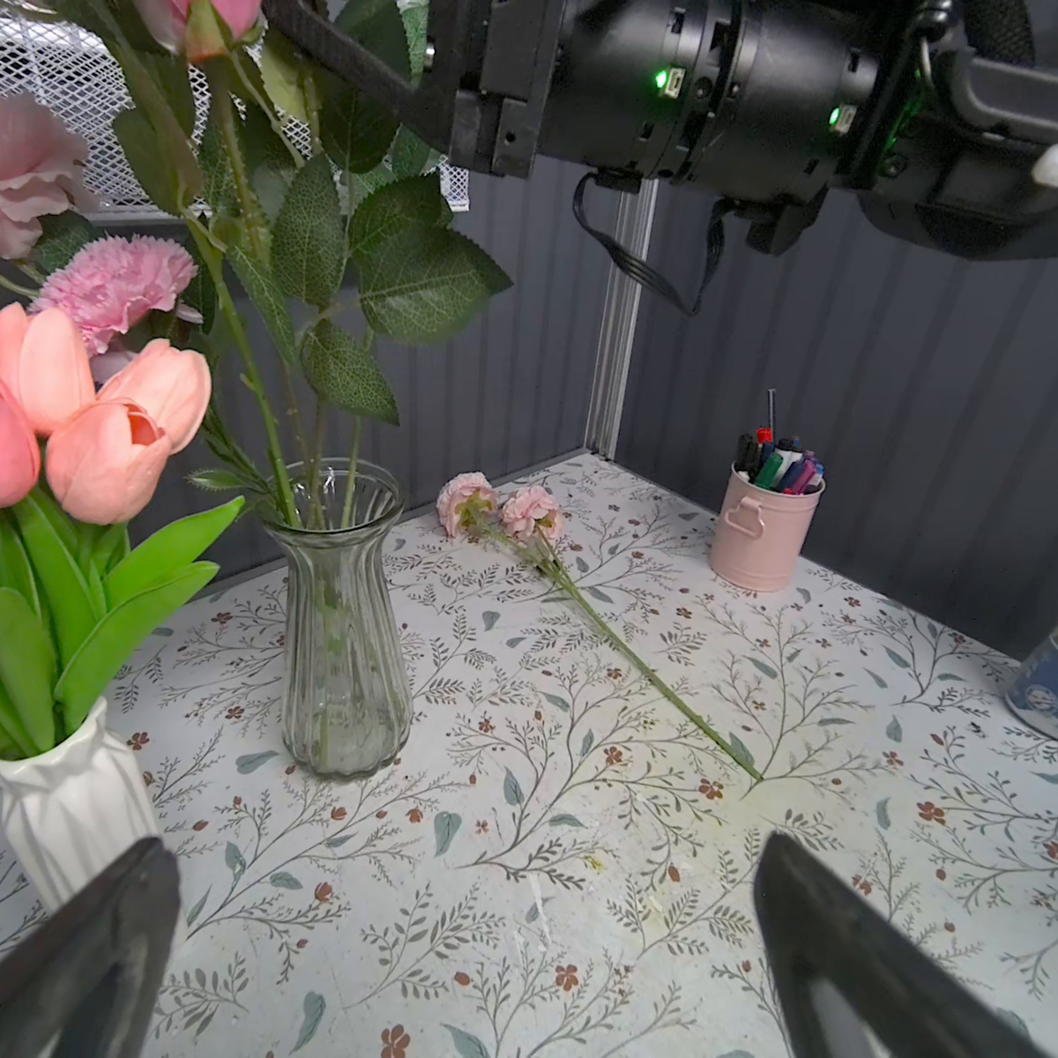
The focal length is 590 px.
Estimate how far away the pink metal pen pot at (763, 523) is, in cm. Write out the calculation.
Actual size ≈ 10.8 cm
Opposite edges: (742, 587), (774, 492)
Size in the image = sqrt((774 - 742)^2 + (587 - 492)^2) = 100 px
Distance from the camera = focal length * actual size / size in the image = 590 * 10.8 / 100 = 63.7 cm
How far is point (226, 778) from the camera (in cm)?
45.0
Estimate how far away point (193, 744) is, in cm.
47.5
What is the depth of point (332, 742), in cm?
42.6
